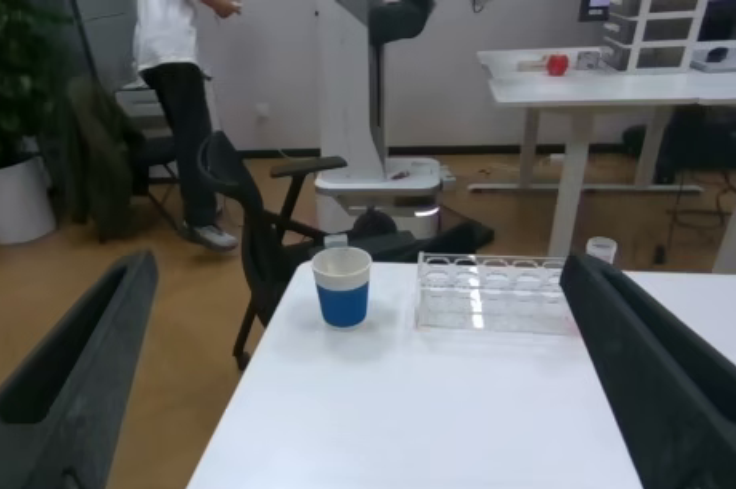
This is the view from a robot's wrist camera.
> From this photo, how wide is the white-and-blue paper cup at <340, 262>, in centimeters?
6 cm.
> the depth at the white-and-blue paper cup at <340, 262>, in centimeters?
69 cm.
